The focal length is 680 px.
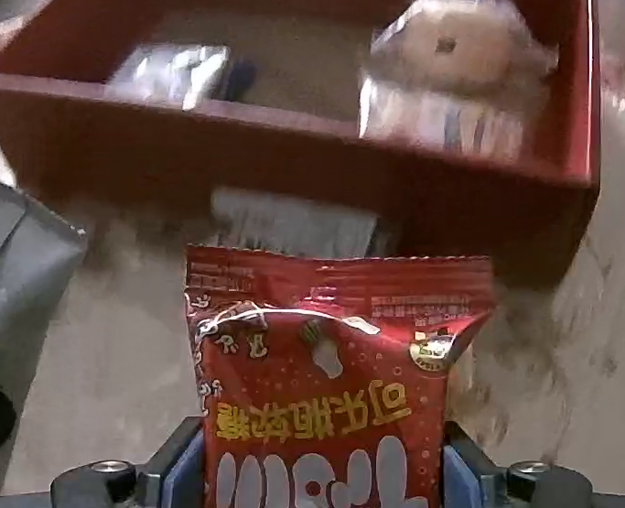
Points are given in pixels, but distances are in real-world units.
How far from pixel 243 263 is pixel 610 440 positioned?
17.2cm

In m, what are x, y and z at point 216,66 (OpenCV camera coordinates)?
(-0.048, -0.094, 0.331)

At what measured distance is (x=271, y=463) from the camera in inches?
4.91

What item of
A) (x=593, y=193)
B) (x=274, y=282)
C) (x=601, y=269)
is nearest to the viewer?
(x=274, y=282)

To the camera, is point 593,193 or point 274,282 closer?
point 274,282

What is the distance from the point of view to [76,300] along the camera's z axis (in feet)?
0.947

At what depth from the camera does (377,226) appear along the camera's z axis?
0.889ft

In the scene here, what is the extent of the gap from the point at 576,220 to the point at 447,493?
6.15 inches

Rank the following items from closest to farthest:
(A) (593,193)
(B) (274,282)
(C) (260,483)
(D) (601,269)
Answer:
(C) (260,483)
(B) (274,282)
(A) (593,193)
(D) (601,269)

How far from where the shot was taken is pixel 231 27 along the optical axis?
16.07 inches

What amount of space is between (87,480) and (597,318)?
23.4 centimetres

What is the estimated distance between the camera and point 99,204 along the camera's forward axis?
12.69 inches

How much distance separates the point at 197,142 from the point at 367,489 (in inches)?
7.18

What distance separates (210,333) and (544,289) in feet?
0.610

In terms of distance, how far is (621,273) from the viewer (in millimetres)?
282

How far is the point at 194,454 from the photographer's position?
0.387 feet

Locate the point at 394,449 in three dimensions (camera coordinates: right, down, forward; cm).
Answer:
(1.5, 3.6, 12.3)

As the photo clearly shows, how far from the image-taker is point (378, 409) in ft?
0.413

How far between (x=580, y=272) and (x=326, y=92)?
165mm

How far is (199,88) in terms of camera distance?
0.320 metres

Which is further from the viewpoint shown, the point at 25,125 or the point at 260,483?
the point at 25,125

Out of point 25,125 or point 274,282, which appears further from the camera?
point 25,125

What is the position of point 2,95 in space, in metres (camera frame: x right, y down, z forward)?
(-0.141, -0.073, 0.283)
